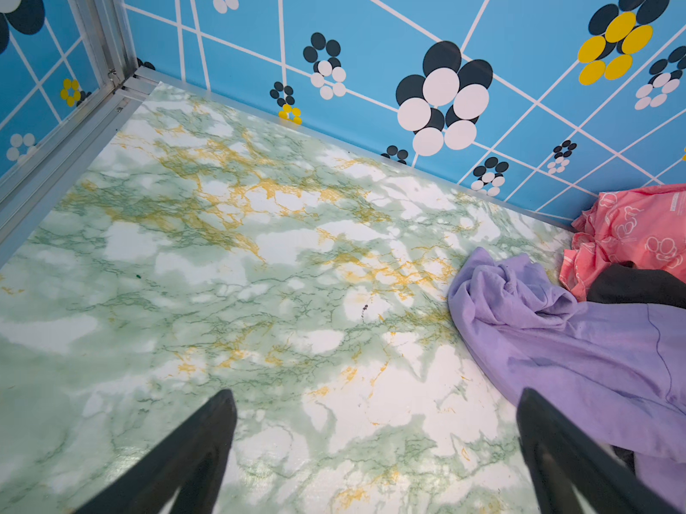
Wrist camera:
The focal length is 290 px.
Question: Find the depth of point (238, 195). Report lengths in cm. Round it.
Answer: About 37 centimeters

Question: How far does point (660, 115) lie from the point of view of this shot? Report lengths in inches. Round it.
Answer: About 16 inches

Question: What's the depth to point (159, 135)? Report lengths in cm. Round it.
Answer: About 37 centimeters

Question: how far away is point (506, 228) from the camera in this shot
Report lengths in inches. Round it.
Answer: About 20 inches

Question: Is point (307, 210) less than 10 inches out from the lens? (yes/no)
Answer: No

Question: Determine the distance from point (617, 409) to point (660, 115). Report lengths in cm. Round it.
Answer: About 44 centimeters

